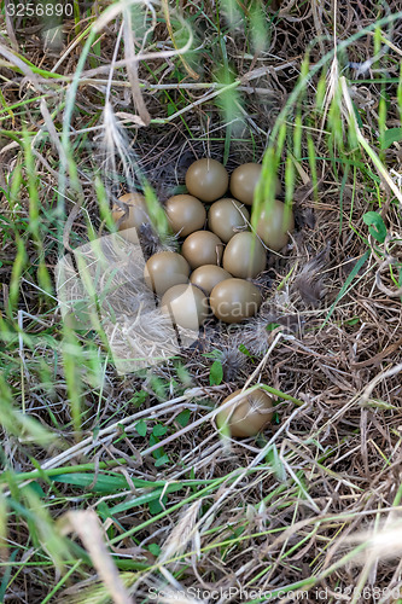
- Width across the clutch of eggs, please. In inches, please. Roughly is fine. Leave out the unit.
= 5
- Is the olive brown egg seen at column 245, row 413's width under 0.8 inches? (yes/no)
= no
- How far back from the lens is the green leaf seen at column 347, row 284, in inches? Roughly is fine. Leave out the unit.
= 25
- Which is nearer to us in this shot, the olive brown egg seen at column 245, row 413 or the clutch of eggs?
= olive brown egg
